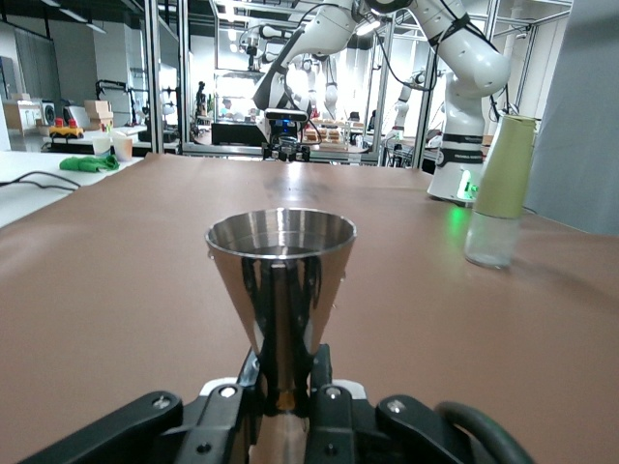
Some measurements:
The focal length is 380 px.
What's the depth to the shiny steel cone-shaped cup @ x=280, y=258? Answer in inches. Roughly 4.0 inches.
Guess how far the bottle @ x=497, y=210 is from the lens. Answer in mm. That's 576 millimeters.
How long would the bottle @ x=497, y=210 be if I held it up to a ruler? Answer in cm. around 23.4 centimeters
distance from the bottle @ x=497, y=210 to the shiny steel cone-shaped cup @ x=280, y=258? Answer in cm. About 56.1 centimeters.
